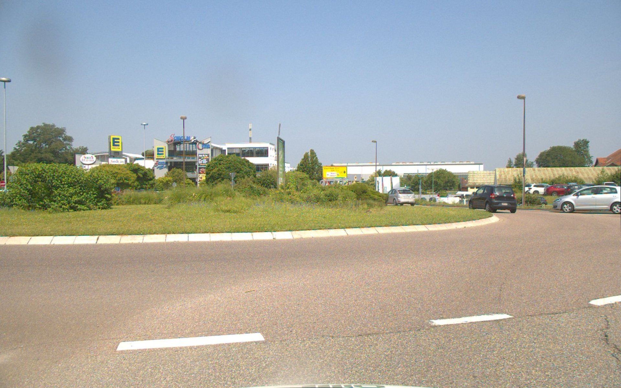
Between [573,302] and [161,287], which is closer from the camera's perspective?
[573,302]

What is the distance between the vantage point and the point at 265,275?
816 cm

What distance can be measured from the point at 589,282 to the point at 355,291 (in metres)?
3.71

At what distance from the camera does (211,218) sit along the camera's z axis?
15.8 metres

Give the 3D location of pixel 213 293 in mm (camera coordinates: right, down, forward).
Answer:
(-1373, 1319, 7049)

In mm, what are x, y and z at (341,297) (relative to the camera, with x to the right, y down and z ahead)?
(334, 1320, 6781)

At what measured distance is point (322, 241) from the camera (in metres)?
12.3

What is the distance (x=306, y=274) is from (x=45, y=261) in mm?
4917

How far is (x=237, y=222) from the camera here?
47.7ft

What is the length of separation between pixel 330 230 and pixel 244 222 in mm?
2515

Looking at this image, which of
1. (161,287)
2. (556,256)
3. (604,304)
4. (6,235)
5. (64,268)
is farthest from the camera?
(6,235)

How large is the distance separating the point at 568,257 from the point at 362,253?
408 centimetres

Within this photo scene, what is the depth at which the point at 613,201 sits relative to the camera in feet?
98.0

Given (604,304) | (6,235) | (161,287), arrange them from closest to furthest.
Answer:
1. (604,304)
2. (161,287)
3. (6,235)

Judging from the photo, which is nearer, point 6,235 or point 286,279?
point 286,279

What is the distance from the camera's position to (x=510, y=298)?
22.5 feet

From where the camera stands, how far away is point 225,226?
13611 mm

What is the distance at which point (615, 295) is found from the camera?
278 inches

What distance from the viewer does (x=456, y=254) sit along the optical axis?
10.4 m

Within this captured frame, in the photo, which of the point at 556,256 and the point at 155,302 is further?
the point at 556,256

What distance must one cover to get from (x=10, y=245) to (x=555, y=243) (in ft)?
41.4

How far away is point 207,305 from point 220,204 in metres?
11.8

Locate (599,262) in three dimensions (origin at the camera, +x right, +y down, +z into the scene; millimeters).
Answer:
(5387, 1291, 9897)
